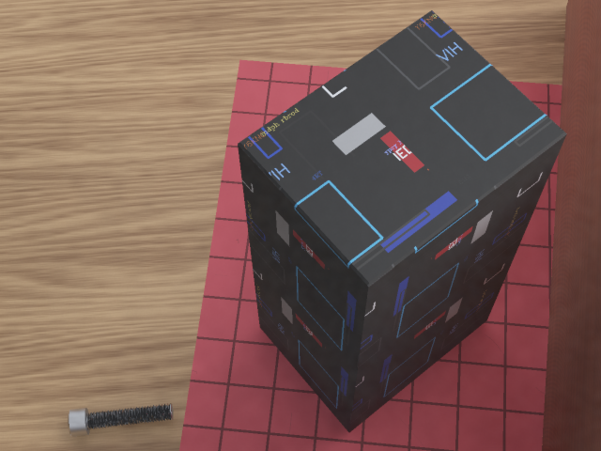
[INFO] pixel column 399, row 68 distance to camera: 353 mm
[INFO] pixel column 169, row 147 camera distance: 541 mm
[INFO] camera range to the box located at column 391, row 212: 328 mm
